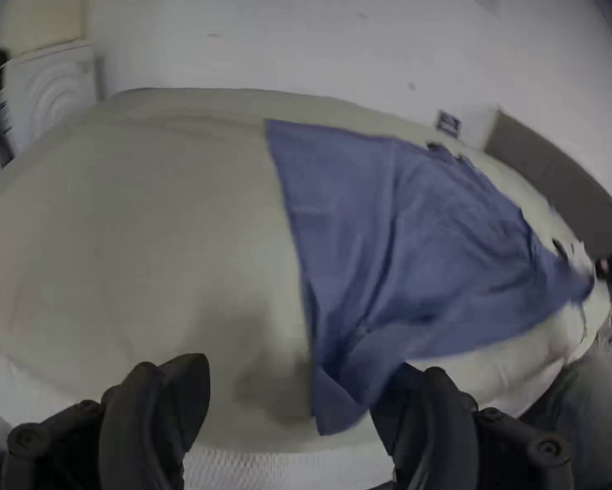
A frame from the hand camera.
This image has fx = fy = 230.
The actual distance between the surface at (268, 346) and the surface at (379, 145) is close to 16.5 in.
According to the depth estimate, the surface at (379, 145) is 16.6 in from the camera.
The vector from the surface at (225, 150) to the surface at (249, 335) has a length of 10.3 in.
